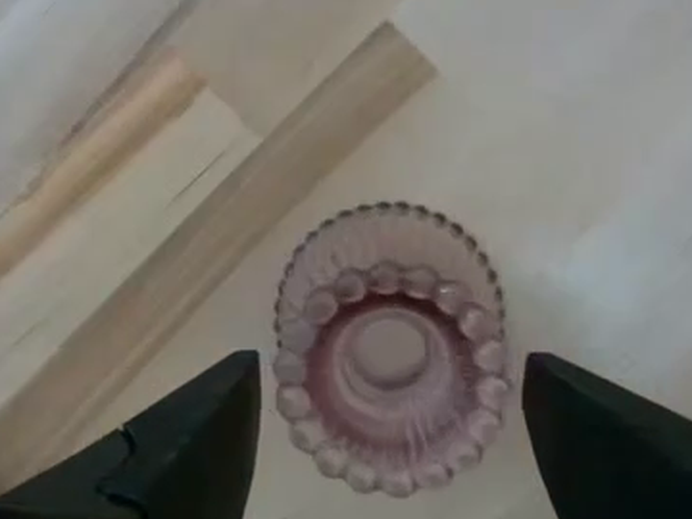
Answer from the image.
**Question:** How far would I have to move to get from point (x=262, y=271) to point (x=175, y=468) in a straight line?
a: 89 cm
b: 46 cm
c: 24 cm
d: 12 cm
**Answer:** d

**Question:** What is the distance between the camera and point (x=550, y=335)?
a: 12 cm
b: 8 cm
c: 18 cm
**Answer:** c

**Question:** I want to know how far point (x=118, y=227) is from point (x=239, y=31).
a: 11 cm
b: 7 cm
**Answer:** b

